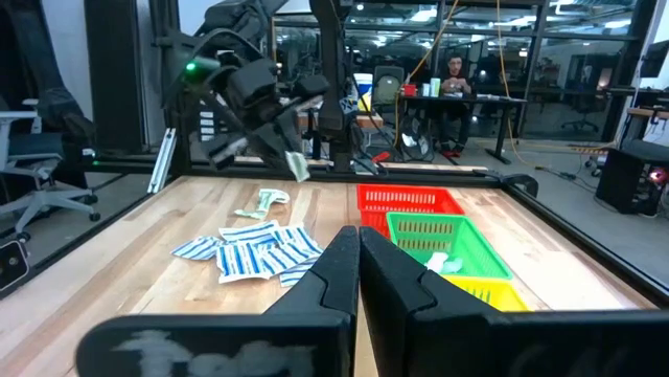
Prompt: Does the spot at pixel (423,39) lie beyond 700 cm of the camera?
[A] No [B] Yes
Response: [A]

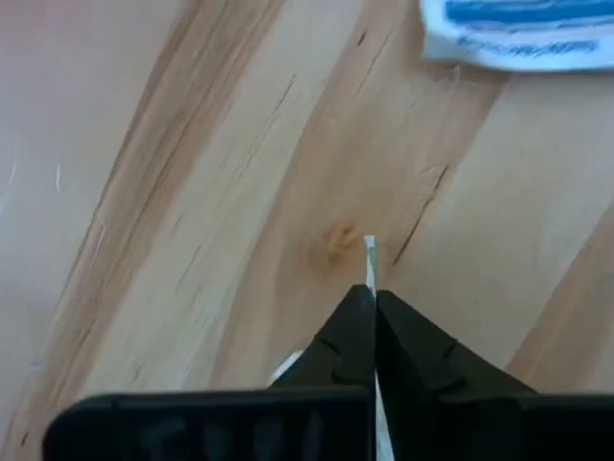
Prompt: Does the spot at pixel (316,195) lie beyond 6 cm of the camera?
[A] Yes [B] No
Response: [A]

